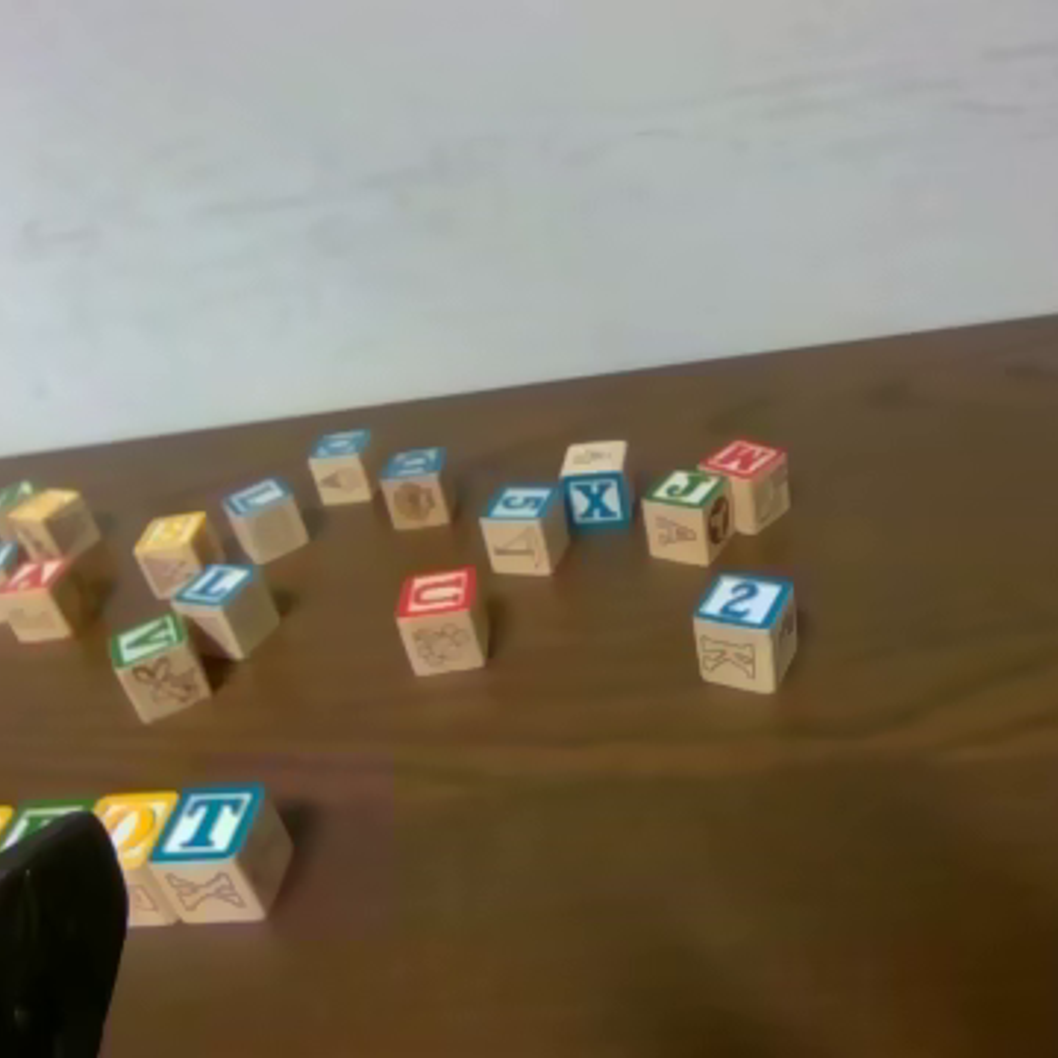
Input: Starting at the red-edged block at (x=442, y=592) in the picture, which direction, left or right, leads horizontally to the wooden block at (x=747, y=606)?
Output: right
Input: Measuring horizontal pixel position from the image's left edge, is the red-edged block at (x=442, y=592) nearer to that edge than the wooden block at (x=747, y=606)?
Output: yes
